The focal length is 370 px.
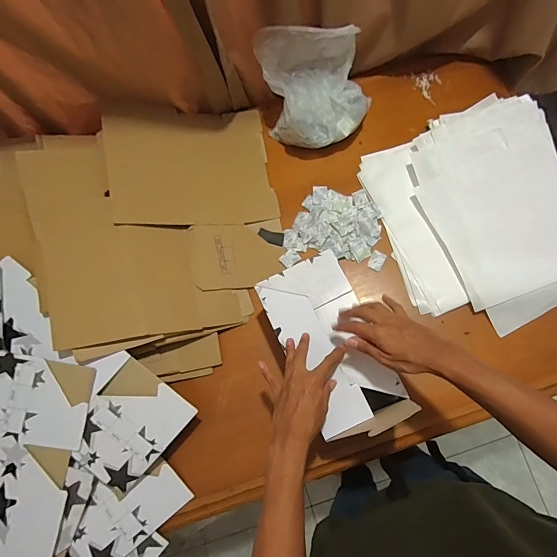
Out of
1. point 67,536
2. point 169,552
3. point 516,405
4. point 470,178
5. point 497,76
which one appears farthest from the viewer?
point 169,552

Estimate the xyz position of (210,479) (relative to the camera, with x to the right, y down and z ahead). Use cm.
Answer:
(-12.1, 37.3, 66.9)

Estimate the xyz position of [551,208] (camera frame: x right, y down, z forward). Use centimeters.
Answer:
(55.3, -13.9, 70.8)

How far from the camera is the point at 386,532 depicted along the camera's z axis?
339mm

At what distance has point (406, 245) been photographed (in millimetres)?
738

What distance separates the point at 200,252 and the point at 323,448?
44.6cm

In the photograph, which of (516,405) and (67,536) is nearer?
(516,405)

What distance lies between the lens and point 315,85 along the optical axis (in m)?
0.80

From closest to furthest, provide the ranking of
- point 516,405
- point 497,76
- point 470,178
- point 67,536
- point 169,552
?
point 516,405 → point 67,536 → point 470,178 → point 497,76 → point 169,552

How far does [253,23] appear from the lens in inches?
29.99

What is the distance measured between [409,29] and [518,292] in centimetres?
57.1

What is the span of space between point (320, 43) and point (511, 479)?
1430 millimetres

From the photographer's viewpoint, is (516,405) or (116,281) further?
(116,281)

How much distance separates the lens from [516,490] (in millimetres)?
1141

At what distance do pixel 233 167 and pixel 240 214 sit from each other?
11.1 cm

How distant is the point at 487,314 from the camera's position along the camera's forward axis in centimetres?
66.9

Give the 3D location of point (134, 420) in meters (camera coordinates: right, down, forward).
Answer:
(-0.238, 0.246, 0.647)

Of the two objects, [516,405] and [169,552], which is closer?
[516,405]

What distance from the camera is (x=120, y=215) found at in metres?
0.76

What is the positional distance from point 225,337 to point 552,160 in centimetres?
75.7

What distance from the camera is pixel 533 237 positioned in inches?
27.45

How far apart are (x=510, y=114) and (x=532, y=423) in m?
0.69

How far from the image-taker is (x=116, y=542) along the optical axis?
0.63 metres
